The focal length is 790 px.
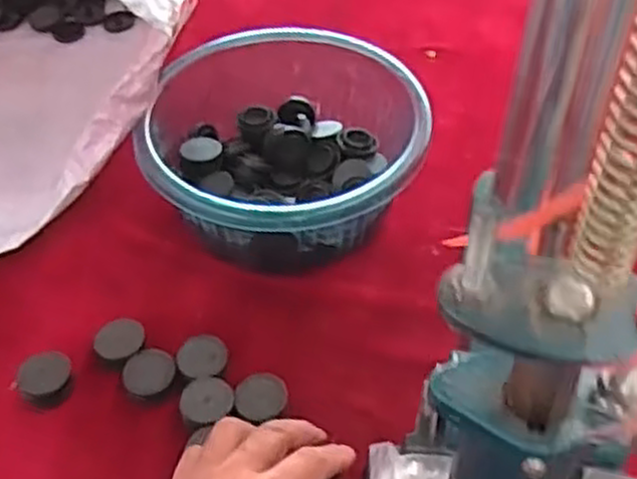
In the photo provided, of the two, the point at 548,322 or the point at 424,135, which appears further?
the point at 424,135

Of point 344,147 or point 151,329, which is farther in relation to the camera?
point 344,147

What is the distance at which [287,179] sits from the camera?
655mm

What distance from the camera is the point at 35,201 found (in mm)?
636

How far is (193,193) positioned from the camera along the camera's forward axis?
0.543 metres

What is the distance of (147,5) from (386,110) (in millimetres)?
214

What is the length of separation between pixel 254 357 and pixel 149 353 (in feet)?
0.229

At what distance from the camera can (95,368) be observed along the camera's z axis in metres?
0.527

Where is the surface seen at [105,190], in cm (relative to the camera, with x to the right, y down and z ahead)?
(-16.7, -3.9, 61.9)

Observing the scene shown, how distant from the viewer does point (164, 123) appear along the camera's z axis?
61.7cm

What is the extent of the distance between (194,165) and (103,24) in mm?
273

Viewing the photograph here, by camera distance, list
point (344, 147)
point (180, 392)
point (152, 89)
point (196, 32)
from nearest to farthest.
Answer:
point (180, 392)
point (152, 89)
point (344, 147)
point (196, 32)

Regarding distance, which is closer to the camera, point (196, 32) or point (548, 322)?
point (548, 322)

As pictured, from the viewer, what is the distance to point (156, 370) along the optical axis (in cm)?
51.5

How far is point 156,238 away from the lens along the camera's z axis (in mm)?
608

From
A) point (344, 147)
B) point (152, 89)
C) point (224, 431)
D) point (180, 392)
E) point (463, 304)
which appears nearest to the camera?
point (463, 304)

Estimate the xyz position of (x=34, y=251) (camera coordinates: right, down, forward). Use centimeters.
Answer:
(-21.4, 0.9, 59.4)

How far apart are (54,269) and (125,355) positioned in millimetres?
108

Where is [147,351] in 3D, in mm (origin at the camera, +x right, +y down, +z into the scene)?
(-113, 74, 525)

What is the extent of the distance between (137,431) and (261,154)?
25.7 centimetres

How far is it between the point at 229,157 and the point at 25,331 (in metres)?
0.205

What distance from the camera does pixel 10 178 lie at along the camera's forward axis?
646 mm

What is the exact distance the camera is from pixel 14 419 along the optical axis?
0.504m
